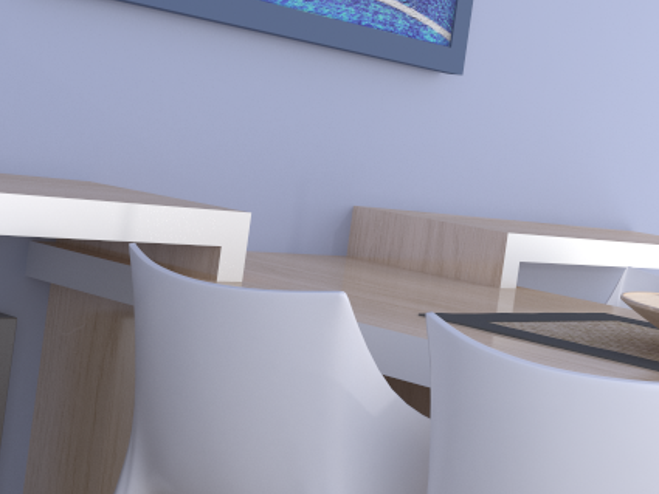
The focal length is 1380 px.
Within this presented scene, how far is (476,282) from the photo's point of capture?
3.02 m

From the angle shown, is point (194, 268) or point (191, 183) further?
point (191, 183)

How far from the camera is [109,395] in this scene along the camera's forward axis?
8.41ft

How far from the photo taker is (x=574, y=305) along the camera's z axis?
2.80 metres

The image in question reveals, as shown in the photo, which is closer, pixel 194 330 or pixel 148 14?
pixel 194 330

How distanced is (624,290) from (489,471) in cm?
167

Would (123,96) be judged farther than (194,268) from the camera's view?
Yes

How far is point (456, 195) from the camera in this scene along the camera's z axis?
3.56 m

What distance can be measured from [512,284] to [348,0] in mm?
731

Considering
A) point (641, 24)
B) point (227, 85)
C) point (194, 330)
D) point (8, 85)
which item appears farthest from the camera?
point (641, 24)

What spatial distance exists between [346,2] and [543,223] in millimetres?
1048

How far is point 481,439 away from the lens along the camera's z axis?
157cm

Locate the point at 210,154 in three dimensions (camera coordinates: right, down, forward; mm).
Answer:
(-251, -197, 2938)

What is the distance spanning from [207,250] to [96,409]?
410mm

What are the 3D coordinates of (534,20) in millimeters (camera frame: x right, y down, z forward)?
(556, -616, 3697)

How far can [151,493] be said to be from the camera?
2.10 m

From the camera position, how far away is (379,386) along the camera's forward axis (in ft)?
6.04

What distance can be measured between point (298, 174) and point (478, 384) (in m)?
1.62

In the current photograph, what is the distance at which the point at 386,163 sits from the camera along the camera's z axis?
335cm

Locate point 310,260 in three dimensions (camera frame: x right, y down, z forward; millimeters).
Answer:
(-39, 30, 3027)

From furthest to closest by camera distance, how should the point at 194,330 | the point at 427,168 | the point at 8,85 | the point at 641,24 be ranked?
the point at 641,24
the point at 427,168
the point at 8,85
the point at 194,330

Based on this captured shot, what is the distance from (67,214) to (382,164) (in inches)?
51.9

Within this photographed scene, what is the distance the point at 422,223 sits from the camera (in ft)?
10.3
